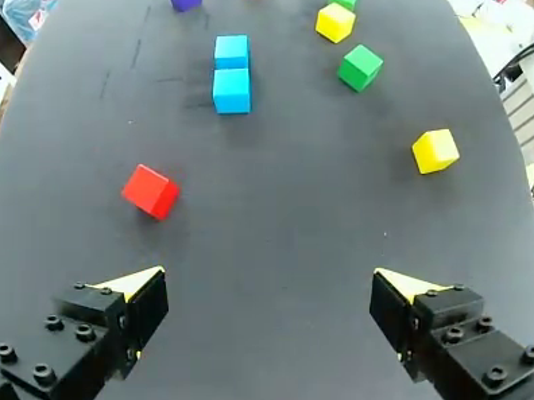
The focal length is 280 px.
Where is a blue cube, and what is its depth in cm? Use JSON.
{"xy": [232, 98], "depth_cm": 23.7}
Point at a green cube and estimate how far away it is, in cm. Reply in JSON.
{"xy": [360, 65], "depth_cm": 24.6}
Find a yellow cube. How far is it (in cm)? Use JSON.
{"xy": [436, 152], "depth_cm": 21.5}
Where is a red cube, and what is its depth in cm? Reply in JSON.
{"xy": [151, 190], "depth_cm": 20.3}
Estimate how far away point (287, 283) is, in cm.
20.8
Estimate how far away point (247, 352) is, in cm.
18.8
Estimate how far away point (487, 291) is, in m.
0.199
